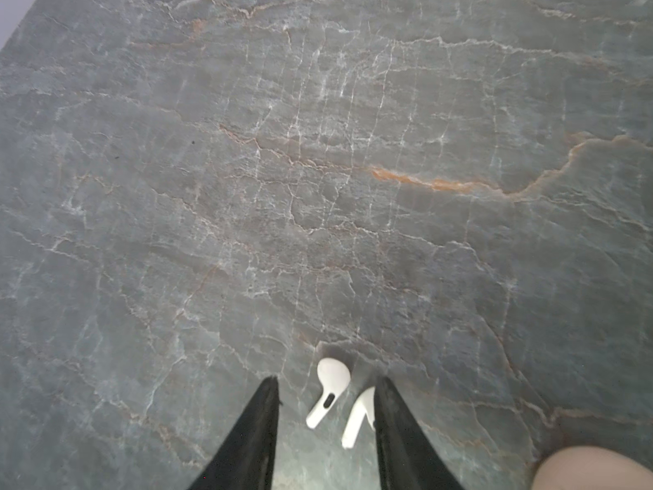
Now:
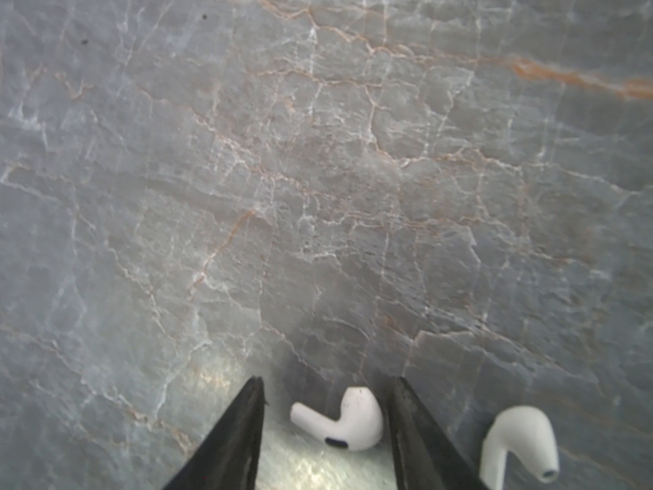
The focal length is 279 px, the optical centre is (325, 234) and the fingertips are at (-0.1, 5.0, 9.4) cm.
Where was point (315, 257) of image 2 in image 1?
[255, 294]
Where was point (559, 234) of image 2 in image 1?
[400, 274]
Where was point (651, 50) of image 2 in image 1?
[446, 162]
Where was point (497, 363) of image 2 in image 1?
[366, 360]
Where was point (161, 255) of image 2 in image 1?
[156, 297]
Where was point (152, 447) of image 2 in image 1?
[141, 438]
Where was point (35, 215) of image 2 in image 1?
[73, 273]
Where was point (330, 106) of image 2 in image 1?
[266, 197]
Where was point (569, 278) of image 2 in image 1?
[407, 301]
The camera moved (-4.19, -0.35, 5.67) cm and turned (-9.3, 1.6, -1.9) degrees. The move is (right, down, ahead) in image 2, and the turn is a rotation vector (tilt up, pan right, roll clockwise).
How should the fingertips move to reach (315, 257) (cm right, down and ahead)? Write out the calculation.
Match in image 1: (255, 294)
Lens distortion: small
Corrected for the turn = (255, 294) rotated by (9.3, -1.6, 1.9) degrees = (247, 246)
Disparity in x = 247 - 315 = -68 px
Pixels from centre = 247 - 325 = -78 px
Depth = (focal length * move right - pixels from centre * move ahead) / disparity = (279 * (-4.19) - (-78) * 5.67) / (-68) = (-1169.01 - (-442.26)) / (-68) = -726.75 / (-68) = 10.7 cm
Right of the camera = (x - centre x) * depth / focal length = (315 - 325) * 10.7 / 279 = -0.4 cm
Down from the camera = (y - centre y) * depth / focal length = (257 - 234) * 10.7 / 279 = 0.9 cm
Offset = (right, down, depth) - fingertips = (-0.4, 0.9, 10.7) - (-0.1, 5.0, 9.4) = (-0.3, -4.1, 1.3) cm
Would closing now pinch that exact spot? no
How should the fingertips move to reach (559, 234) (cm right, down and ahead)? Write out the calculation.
Match in image 1: (400, 274)
Lens distortion: small
Corrected for the turn = (400, 274) rotated by (9.3, -1.6, 1.9) degrees = (390, 231)
Disparity in x = 390 - 559 = -169 px
Pixels from centre = 390 - 325 = 65 px
Depth = (focal length * move right - pixels from centre * move ahead) / disparity = (279 * (-4.19) - 65 * 5.67) / (-169) = (-1169.01 - 368.55) / (-169) = -1537.56 / (-169) = 9.1 cm
Right of the camera = (x - centre x) * depth / focal length = (559 - 325) * 9.1 / 279 = 7.6 cm
Down from the camera = (y - centre y) * depth / focal length = (234 - 234) * 9.1 / 279 = 0.0 cm
Offset = (right, down, depth) - fingertips = (7.6, 0.0, 9.1) - (-0.1, 5.0, 9.4) = (7.7, -5.0, -0.3) cm
Would closing now pinch that exact spot? no
